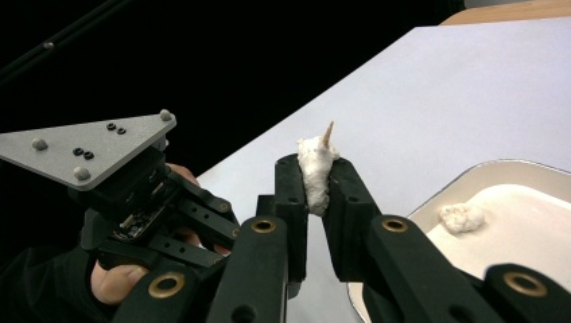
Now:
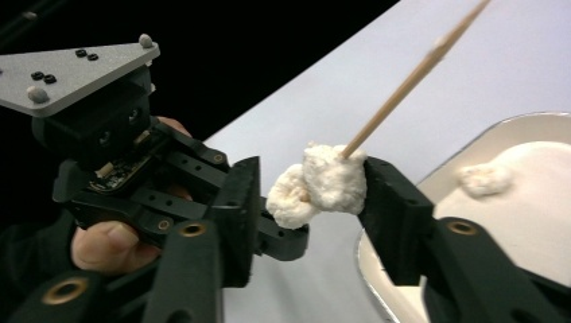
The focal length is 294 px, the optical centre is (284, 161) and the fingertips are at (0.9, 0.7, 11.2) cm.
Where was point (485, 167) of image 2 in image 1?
[461, 206]
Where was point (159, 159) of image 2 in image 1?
[172, 208]
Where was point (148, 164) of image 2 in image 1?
[163, 213]
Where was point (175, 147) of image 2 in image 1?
[186, 195]
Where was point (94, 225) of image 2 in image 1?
[116, 267]
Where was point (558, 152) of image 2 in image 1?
[522, 195]
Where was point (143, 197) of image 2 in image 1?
[159, 244]
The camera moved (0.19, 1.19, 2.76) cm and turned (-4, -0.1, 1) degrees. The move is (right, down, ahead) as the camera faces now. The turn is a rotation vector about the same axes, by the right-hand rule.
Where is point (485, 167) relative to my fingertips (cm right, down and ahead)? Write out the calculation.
In image 1: (461, 206)
Lens distortion: small
Corrected for the turn = (461, 206) rotated by (4, 0.1, -1) degrees = (461, 182)
Shift in x = 461 - 485 = -24 px
Pixels from centre = 461 - 284 = 177 px
Depth = (focal length * move right - pixels from centre * move ahead) / shift = (294 * 0.19 - 177 * 2.76) / (-24) = (55.86 - 488.52) / (-24) = -432.66 / (-24) = 18.0 cm
Right of the camera = (x - centre x) * depth / focal length = (485 - 284) * 18.0 / 294 = 12.3 cm
Down from the camera = (y - centre y) * depth / focal length = (167 - 161) * 18.0 / 294 = 0.4 cm
From the fingertips = (right, down, depth) - fingertips = (12.3, 0.4, 18.0) - (0.9, 0.7, 11.2) = (11.4, -0.3, 6.8) cm
Would the fingertips close on that exact spot? no
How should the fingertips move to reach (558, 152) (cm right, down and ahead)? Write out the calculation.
In image 1: (522, 195)
Lens distortion: small
Corrected for the turn = (522, 195) rotated by (4, 0.1, -1) degrees = (522, 170)
Shift in x = 522 - 558 = -36 px
Pixels from centre = 522 - 284 = 238 px
Depth = (focal length * move right - pixels from centre * move ahead) / shift = (294 * 0.19 - 238 * 2.76) / (-36) = (55.86 - 656.88) / (-36) = -601.02 / (-36) = 16.7 cm
Right of the camera = (x - centre x) * depth / focal length = (558 - 284) * 16.7 / 294 = 15.6 cm
Down from the camera = (y - centre y) * depth / focal length = (152 - 161) * 16.7 / 294 = -0.5 cm
From the fingertips = (right, down, depth) - fingertips = (15.6, -0.5, 16.7) - (0.9, 0.7, 11.2) = (14.7, -1.2, 5.5) cm
Would the fingertips close on that exact spot? no
